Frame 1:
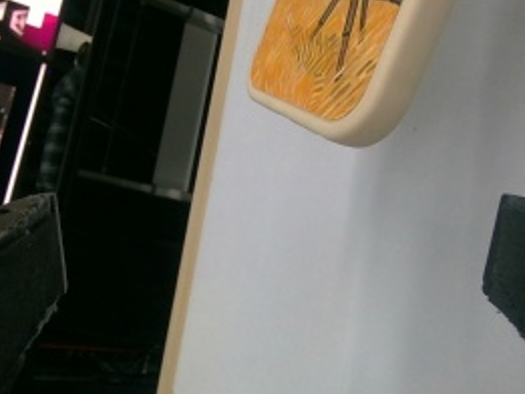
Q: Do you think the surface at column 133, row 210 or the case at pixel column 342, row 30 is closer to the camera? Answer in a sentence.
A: Comparing the surface at column 133, row 210 with the case at pixel column 342, row 30, the nearer to the camera is the case at pixel column 342, row 30.
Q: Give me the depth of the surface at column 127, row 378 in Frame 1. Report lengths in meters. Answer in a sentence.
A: Relative to the camera, the surface at column 127, row 378 in Frame 1 sits at a depth of 1.40m.
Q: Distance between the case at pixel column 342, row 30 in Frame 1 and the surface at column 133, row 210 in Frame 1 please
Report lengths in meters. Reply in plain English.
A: Straight-line distance, the case at pixel column 342, row 30 in Frame 1 to the surface at column 133, row 210 in Frame 1: 1.59m.
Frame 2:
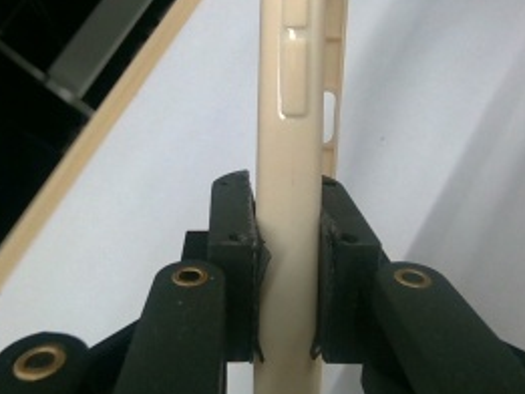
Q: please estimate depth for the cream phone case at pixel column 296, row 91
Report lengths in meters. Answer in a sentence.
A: The image puts the cream phone case at pixel column 296, row 91 at a depth of 0.08m.
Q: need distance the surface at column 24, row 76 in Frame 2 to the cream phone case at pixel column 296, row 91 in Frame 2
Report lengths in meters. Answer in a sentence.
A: Measured in 3D, the distance from the surface at column 24, row 76 in Frame 2 to the cream phone case at pixel column 296, row 91 in Frame 2 is 1.58m.
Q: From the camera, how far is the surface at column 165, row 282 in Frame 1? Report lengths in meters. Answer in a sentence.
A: From where the picture was taken, the surface at column 165, row 282 in Frame 1 is about 1.43m away.
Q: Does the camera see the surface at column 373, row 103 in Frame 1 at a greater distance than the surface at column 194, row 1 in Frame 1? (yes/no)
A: no
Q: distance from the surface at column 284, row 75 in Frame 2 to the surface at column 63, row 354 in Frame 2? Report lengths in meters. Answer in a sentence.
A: The segment joining the surface at column 284, row 75 in Frame 2 and the surface at column 63, row 354 in Frame 2 has a length of 0.06m.
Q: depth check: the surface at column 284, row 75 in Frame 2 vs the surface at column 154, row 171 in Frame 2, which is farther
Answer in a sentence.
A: For the surface at column 284, row 75 in Frame 2 versus the surface at column 154, row 171 in Frame 2, the deeper object is the surface at column 154, row 171 in Frame 2.
